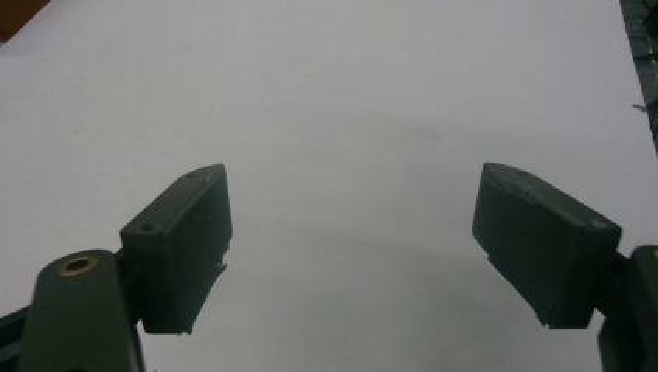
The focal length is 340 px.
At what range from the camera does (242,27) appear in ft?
0.761

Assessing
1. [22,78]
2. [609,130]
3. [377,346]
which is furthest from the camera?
[22,78]

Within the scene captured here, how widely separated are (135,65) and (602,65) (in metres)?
0.282

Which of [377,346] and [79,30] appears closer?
[377,346]

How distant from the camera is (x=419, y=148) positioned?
0.555ft

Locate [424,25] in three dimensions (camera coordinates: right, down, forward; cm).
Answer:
(6.2, -10.3, 21.6)

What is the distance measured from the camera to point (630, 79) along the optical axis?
0.583 feet

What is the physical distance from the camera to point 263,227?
0.155m

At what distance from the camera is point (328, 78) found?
0.658ft

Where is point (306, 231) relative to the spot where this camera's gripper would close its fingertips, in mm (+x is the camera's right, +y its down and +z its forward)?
(-19, 14, 40)

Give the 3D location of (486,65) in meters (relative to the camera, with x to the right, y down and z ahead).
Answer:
(0.091, -0.069, 0.194)

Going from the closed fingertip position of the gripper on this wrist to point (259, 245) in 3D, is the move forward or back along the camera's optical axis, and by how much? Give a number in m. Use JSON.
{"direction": "forward", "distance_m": 0.039}

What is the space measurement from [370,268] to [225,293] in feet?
0.202

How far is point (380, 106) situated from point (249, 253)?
0.342ft

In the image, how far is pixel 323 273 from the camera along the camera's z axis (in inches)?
5.58

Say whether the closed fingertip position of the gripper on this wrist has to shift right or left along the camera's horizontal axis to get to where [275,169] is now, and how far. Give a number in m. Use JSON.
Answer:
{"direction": "left", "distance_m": 0.036}

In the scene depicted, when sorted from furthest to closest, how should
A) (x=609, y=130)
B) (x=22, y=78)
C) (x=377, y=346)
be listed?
(x=22, y=78)
(x=609, y=130)
(x=377, y=346)

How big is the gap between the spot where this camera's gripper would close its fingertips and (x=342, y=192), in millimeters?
48

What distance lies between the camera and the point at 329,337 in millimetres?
129

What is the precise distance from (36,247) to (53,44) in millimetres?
164

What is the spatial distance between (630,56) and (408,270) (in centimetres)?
17.8

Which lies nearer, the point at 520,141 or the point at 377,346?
the point at 377,346

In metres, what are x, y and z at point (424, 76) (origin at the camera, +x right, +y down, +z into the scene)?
(0.055, -0.063, 0.194)

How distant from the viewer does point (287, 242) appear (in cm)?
15.0

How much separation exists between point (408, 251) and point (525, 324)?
49 millimetres

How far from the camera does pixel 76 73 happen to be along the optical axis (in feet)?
0.731

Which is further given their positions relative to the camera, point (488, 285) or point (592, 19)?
point (592, 19)
